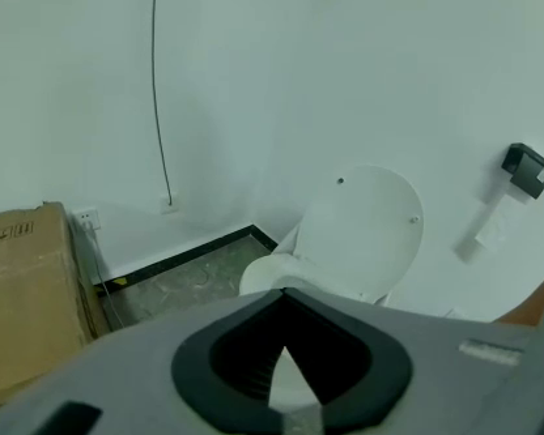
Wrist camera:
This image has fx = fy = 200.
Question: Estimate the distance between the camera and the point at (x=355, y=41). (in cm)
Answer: around 60.8 cm

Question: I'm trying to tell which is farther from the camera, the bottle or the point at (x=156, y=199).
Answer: not in view

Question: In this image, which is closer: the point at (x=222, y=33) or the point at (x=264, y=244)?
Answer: the point at (x=222, y=33)

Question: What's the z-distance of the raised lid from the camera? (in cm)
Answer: around 57.8 cm

